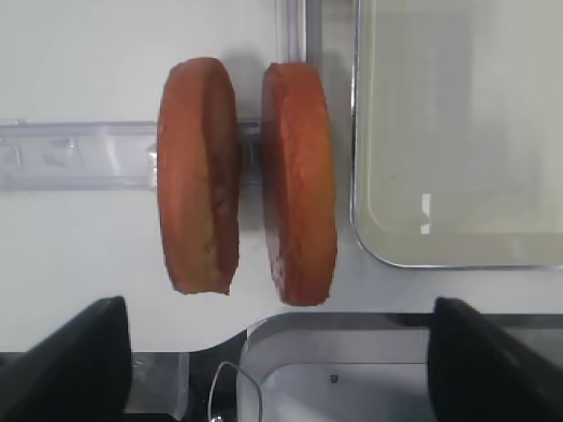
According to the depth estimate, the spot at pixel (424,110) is 25.8 cm from the camera.
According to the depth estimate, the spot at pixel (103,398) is 10.4 cm from the camera.
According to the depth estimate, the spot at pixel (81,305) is 29.1 cm from the camera.
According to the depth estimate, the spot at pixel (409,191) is 26.9 cm from the camera.
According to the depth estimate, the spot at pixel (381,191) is 27.0 cm from the camera.
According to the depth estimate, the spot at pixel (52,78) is 25.7 cm from the camera.
